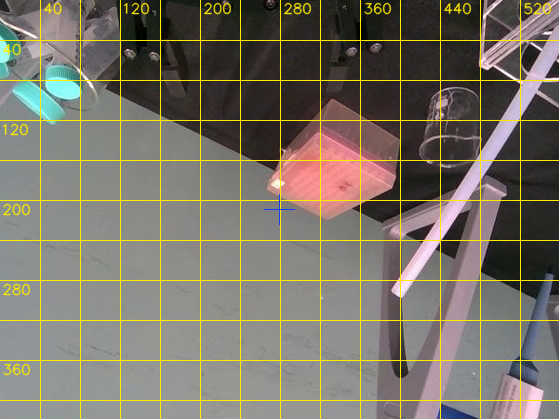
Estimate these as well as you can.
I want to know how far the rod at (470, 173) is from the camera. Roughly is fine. 16 cm
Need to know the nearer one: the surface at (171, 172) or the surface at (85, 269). The surface at (85, 269)
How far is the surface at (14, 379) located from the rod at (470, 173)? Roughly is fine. 66 cm
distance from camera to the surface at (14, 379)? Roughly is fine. 51 cm
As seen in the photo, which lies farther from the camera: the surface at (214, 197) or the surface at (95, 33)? The surface at (214, 197)
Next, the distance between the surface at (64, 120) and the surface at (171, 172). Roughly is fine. 22 cm
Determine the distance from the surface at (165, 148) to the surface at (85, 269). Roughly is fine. 27 cm
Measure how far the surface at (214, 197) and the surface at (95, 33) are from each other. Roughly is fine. 47 cm
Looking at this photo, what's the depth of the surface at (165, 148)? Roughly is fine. 70 cm
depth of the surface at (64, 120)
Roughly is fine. 65 cm
